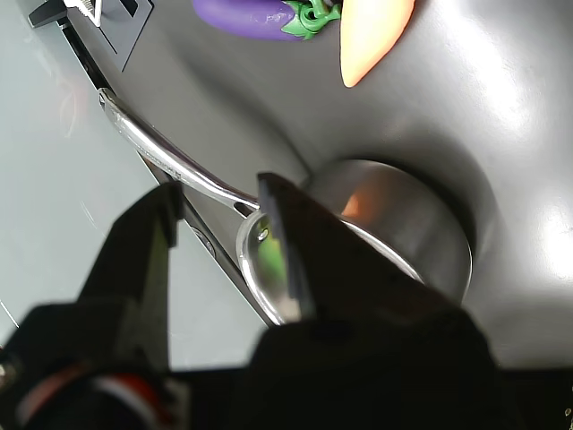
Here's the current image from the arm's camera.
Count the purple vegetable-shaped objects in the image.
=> Just one
From this vantage point, how far off is the point at (x=551, y=206)?
=> Relative to the camera, the point at (x=551, y=206) sits at a depth of 237 millimetres.
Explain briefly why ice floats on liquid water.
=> Ice floats because water expands as it freezes, making it less dense than the liquid.
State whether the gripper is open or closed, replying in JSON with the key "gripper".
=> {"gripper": "open"}
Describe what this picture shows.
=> A dark gripper reaches over a shiny metal pan with a long handle on a grey metallic surface, with a purple eggplant-like object and an orange tapered object near the top.
From the camera's viewpoint, is the pan located at (x=404, y=224) closer in than the point at (x=100, y=146)? (Y/N)
=> Y
Camera distance of the point at (x=465, y=196)?
=> In camera coordinates, the point at (x=465, y=196) has a depth of 292 millimetres.
How much distance separates the camera from the point at (x=480, y=233)?
=> The point at (x=480, y=233) is at a depth of 300 millimetres.
